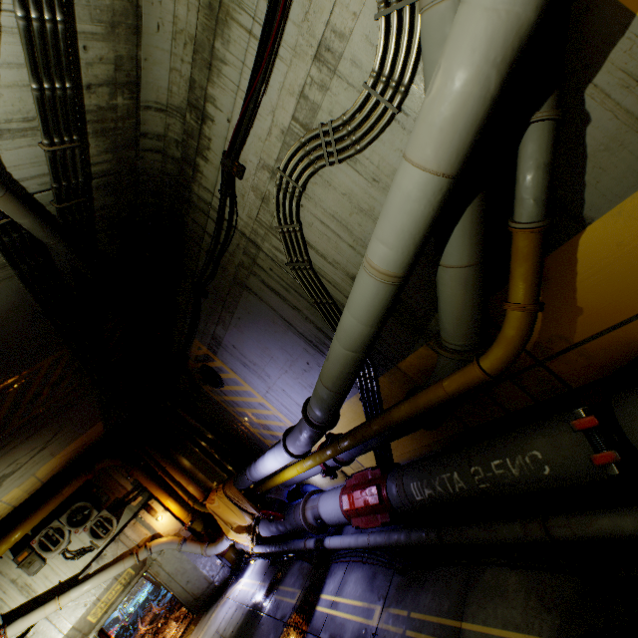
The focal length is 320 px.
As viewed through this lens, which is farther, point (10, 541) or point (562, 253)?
point (10, 541)

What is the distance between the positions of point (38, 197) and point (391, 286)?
15.3 ft

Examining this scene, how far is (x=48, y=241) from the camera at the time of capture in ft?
14.5

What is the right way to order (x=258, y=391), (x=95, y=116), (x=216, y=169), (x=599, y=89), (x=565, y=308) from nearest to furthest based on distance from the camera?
(x=599, y=89) < (x=565, y=308) < (x=95, y=116) < (x=216, y=169) < (x=258, y=391)

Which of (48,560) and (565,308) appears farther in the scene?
(48,560)

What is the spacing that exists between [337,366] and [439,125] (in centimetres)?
275

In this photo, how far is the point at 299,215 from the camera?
14.9 feet

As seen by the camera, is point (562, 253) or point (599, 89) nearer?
point (599, 89)

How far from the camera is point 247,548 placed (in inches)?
435

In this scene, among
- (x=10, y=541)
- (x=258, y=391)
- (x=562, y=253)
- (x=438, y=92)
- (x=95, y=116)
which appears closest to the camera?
(x=438, y=92)

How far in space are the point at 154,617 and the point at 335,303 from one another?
857 inches

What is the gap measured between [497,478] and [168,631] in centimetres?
1592

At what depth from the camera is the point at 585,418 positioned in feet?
8.95

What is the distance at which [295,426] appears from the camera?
591 cm

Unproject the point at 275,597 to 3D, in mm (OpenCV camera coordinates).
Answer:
(-1022, 6564, 7516)

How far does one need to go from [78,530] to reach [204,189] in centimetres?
1237

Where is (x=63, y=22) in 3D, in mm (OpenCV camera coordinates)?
(-2459, -2853, 3068)

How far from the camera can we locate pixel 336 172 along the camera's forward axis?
3961mm

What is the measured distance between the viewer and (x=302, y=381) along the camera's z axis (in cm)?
681

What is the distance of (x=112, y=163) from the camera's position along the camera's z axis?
15.3ft

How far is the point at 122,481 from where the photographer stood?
1237 centimetres

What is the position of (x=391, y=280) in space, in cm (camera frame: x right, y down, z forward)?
(68, -36, 302)

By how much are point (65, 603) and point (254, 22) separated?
600 inches
